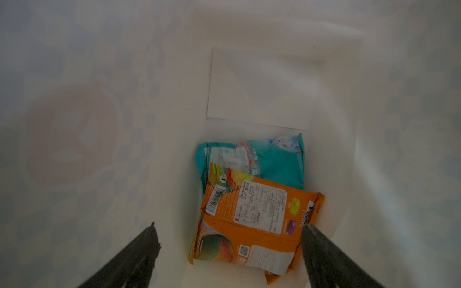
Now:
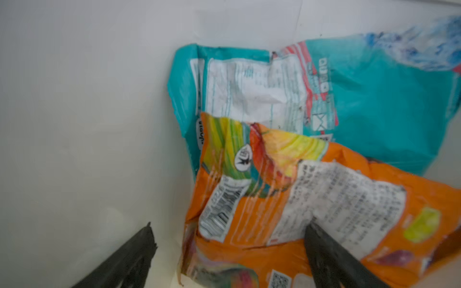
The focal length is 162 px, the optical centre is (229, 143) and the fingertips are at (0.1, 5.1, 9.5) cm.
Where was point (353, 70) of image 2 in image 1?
[264, 152]
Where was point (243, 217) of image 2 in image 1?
[222, 202]
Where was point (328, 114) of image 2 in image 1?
[257, 168]
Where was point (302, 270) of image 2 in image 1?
[254, 241]
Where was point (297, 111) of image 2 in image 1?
[245, 167]
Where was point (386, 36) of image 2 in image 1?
[275, 140]
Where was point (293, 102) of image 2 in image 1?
[243, 164]
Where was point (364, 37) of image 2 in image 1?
[267, 140]
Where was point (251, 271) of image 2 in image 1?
[228, 239]
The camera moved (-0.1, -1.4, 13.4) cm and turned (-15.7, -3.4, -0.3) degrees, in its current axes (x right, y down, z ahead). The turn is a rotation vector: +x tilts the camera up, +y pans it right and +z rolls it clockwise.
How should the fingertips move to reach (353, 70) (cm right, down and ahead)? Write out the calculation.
In image 1: (264, 152)
Lens distortion: small
With the camera's turn undone = (264, 152) rotated by (15.7, 3.4, 0.3) degrees = (275, 107)
Parallax in x = 275 - 353 = -78 px
Pixels from centre = 275 - 229 = 46 px
Depth = (focal length × move right - pixels from centre × move ahead) / parallax = (162 × (-0.1) - 46 × 13.4) / (-78) = (-16.2 - 616.4) / (-78) = -632.6 / (-78) = 8.1 cm
Right of the camera ≈ 6.2 cm
Down from the camera ≈ -3.4 cm
From the fingertips = (right, down, depth) - fingertips = (6.2, -3.4, 8.1) - (0.1, 5.1, 9.5) = (6.1, -8.5, -1.4) cm
Between the fingers? no
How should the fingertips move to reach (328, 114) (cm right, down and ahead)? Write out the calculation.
In image 1: (257, 168)
Lens distortion: small
With the camera's turn undone = (257, 168) rotated by (15.7, 3.4, 0.3) degrees = (267, 124)
Parallax in x = 267 - 328 = -61 px
Pixels from centre = 267 - 229 = 38 px
Depth = (focal length × move right - pixels from centre × move ahead) / parallax = (162 × (-0.1) - 38 × 13.4) / (-61) = (-16.2 - 509.2) / (-61) = -525.4 / (-61) = 8.6 cm
Right of the camera = (x - centre x) × depth / focal length = (328 - 229) × 8.6 / 162 = 5.3 cm
Down from the camera = (y - centre y) × depth / focal length = (114 - 143) × 8.6 / 162 = -1.5 cm
From the fingertips = (right, down, depth) - fingertips = (5.3, -1.5, 8.6) - (0.1, 5.1, 9.5) = (5.2, -6.6, -0.9) cm
Between the fingers? no
